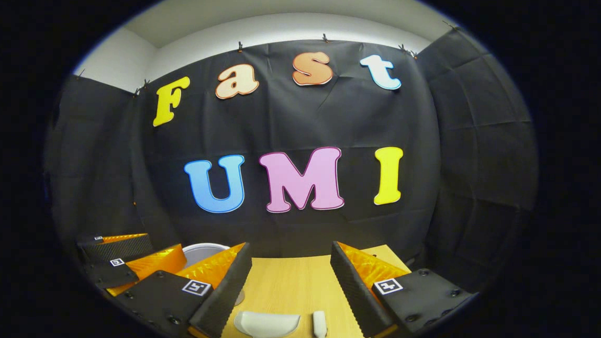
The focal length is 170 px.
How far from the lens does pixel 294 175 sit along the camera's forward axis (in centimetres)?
73.2

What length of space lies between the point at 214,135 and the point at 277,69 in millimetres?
482

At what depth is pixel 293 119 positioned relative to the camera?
714mm

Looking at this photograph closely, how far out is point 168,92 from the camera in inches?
25.40

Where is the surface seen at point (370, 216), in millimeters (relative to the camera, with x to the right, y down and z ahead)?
(362, 273, 773)

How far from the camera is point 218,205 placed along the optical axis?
2.373ft

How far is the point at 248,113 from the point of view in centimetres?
70.4

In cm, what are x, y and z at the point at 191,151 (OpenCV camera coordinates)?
(-53.0, -10.0, 69.4)

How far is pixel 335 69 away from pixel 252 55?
0.448 m

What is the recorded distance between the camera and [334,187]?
2.443 feet

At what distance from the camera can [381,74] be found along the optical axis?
71.4cm

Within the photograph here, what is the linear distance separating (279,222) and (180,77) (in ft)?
3.563

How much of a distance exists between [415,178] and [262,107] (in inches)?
35.28

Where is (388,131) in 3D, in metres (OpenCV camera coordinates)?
(0.443, -0.214, 0.742)

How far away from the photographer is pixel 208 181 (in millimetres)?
711

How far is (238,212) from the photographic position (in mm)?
735

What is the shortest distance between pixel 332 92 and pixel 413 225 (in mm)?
959

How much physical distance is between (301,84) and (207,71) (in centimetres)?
52.9
